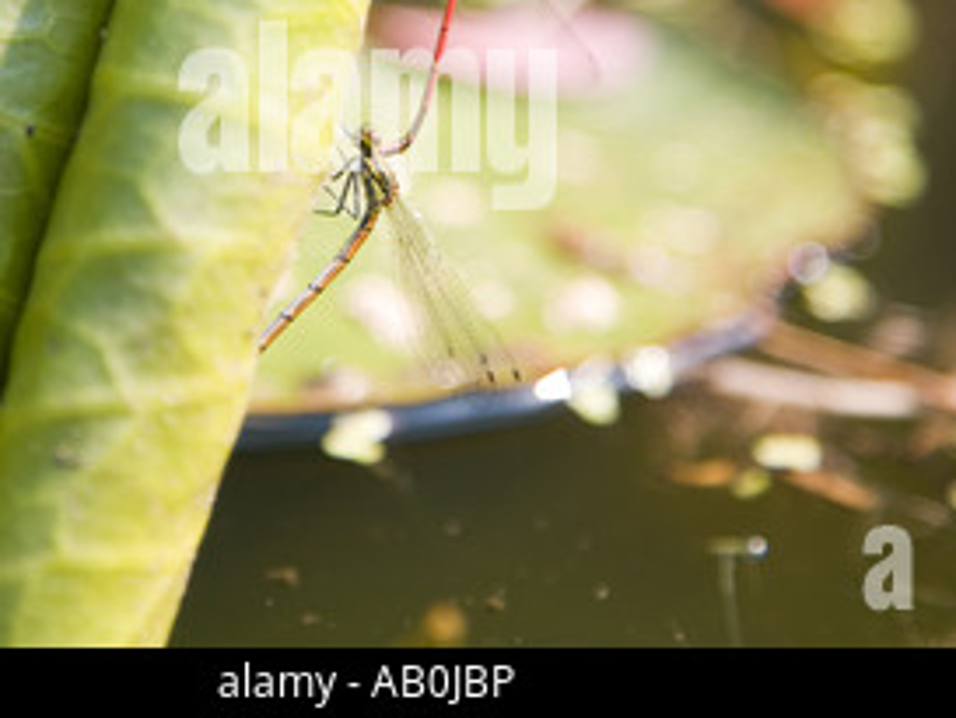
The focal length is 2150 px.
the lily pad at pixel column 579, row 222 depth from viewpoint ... 0.287 metres
